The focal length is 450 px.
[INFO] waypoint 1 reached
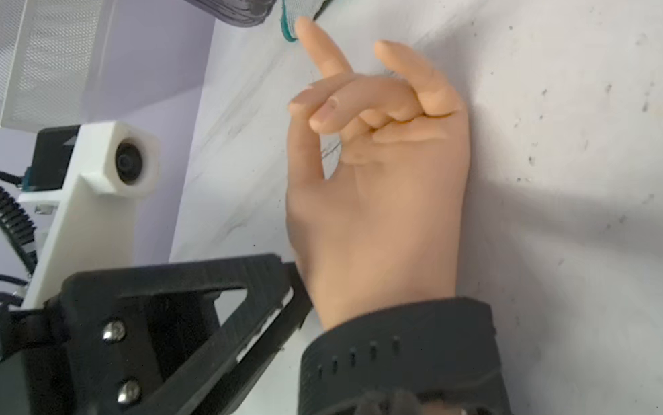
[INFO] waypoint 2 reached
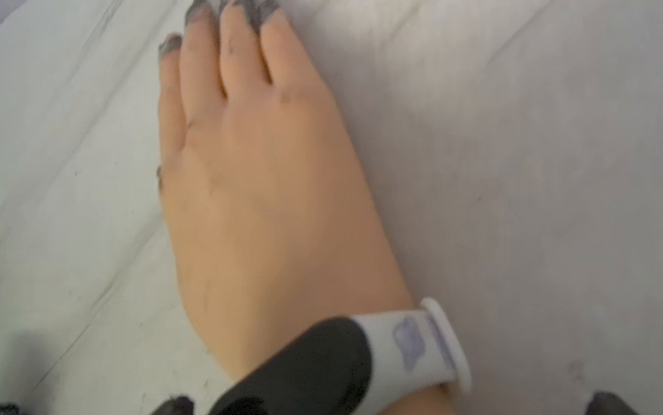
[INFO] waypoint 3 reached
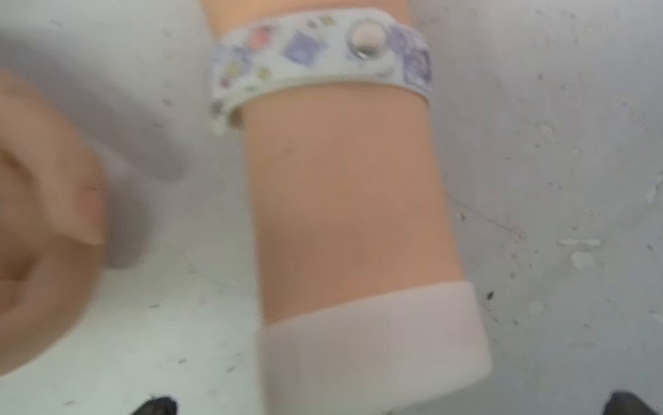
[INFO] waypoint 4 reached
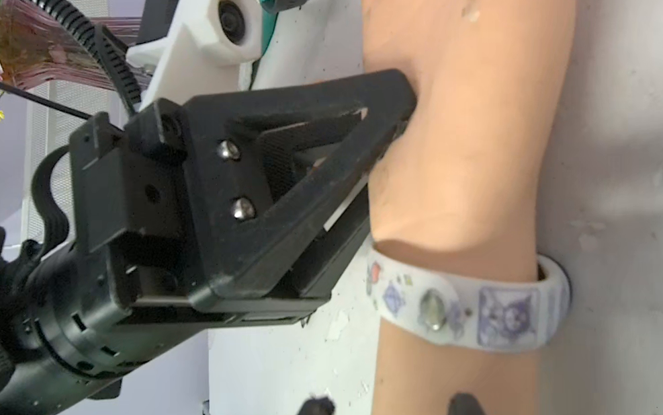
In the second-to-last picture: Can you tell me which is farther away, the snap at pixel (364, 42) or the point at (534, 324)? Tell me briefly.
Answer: The point at (534, 324), by depth.
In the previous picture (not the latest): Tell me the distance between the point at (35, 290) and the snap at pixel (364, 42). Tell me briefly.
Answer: roughly 114 millimetres
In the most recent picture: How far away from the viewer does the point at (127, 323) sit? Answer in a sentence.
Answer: Its depth is about 144 millimetres.
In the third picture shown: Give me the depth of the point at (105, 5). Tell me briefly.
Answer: About 179 millimetres from the camera.
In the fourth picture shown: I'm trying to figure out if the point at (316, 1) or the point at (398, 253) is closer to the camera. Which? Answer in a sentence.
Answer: The nearer one is the point at (398, 253).
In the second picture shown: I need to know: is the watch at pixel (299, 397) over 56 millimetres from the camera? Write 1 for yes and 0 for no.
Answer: 1
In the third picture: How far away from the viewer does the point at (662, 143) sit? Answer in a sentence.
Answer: It's 119 millimetres away.
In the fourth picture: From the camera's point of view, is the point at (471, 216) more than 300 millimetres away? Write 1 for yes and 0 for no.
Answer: 0
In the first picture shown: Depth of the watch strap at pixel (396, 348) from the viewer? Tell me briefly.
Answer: 139 millimetres, roughly.
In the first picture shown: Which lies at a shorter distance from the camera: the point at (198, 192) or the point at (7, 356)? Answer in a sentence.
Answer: The point at (7, 356) is closer to the camera.
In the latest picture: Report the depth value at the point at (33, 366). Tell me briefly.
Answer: About 183 millimetres from the camera.
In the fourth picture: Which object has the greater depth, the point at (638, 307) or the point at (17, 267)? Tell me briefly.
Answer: Looks like the point at (17, 267).
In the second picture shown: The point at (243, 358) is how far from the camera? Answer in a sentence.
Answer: The depth is 125 millimetres.
